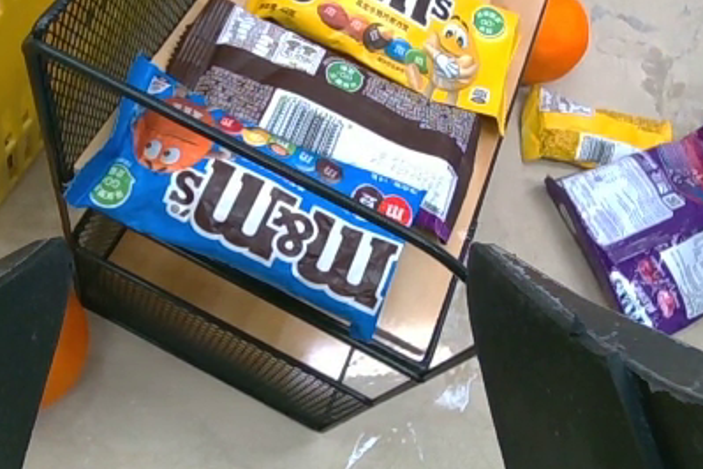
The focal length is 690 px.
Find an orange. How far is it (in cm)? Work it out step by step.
Location: (561, 44)
Edge pixels: (548, 81), (575, 1)
Size in the image = √((575 − 548)² + (81 − 1)²) = 84 px
True size ≈ 6.3 cm
Depth = focal length × true size / size in the image = 690 × 6.3 / 84 = 51.8 cm
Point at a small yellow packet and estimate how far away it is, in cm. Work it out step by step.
Location: (561, 131)
Edge pixels: (523, 122), (670, 139)
Size in the image = √((670 − 523)² + (139 − 122)²) = 148 px
True size ≈ 12.1 cm
Depth = focal length × true size / size in the image = 690 × 12.1 / 148 = 56.4 cm
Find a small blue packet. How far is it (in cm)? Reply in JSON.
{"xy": [157, 177], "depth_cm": 24.1}
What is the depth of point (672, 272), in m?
0.475
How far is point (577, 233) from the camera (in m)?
0.489
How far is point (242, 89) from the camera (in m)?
0.276
